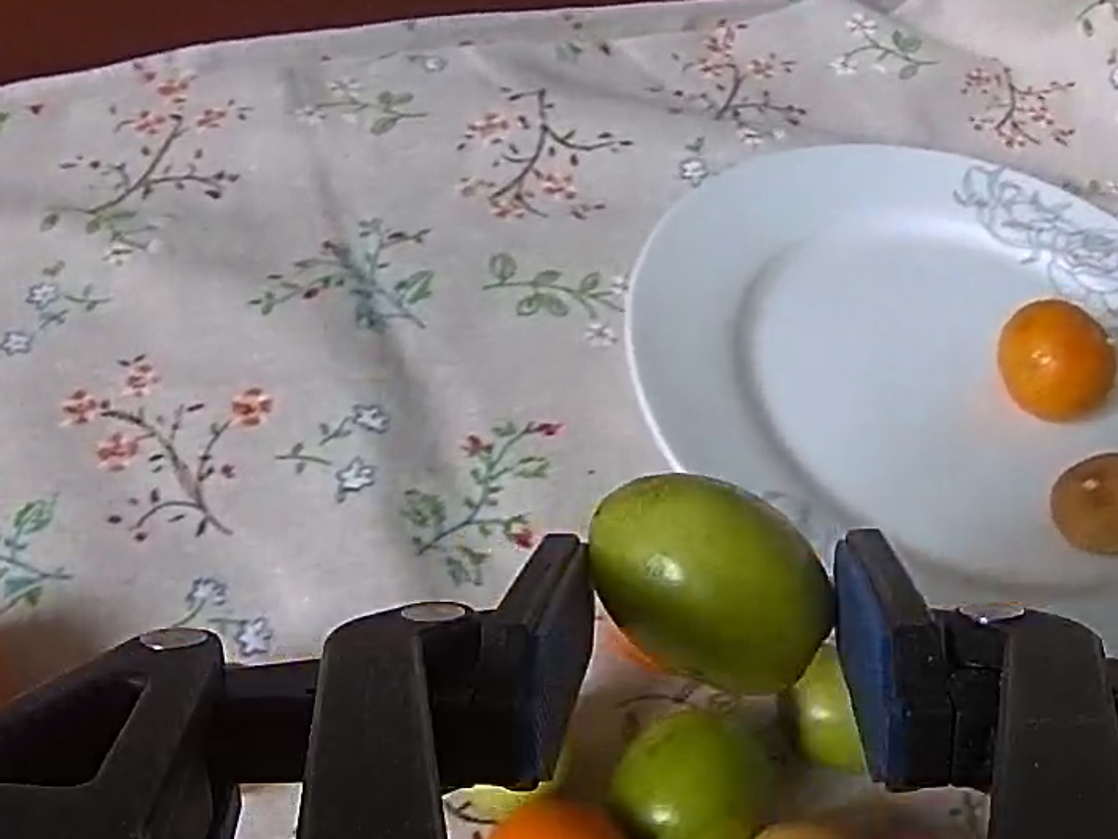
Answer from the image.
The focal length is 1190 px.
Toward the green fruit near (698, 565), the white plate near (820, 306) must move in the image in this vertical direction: down.
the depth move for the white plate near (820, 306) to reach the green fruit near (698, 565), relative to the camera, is closer
